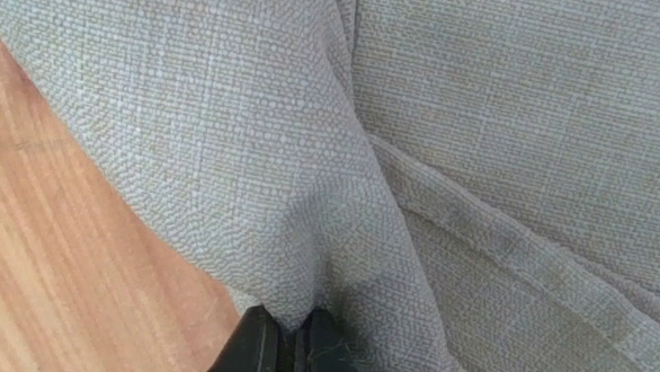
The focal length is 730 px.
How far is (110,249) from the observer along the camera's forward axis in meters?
0.158

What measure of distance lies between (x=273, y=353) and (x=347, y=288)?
2.4cm

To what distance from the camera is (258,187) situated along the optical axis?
0.389 feet

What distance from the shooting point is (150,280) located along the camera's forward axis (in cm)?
15.9

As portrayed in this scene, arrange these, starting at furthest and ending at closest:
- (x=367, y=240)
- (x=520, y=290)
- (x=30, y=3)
(x=520, y=290) > (x=367, y=240) > (x=30, y=3)

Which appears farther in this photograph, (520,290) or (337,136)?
(520,290)

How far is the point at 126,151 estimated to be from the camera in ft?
0.383

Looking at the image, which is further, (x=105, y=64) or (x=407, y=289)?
(x=407, y=289)

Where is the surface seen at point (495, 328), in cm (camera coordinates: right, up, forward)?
(3.5, -3.0, 15.5)

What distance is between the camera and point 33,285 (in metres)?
0.161

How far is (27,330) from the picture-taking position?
164 millimetres

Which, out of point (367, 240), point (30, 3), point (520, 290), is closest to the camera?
point (30, 3)

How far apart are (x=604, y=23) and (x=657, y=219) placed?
4.0 centimetres

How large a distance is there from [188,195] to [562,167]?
2.98 inches

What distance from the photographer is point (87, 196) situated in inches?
6.13

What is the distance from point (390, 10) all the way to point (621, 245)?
67 mm

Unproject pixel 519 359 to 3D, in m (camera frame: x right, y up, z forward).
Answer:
(0.040, -0.037, 0.156)

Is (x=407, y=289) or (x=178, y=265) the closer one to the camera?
(x=407, y=289)

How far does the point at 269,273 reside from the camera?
12.4cm

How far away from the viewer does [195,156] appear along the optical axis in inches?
4.59

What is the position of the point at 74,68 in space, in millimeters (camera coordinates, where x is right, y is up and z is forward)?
(-40, 18, 112)

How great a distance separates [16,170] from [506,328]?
4.38 inches

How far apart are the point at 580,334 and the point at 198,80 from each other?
96mm
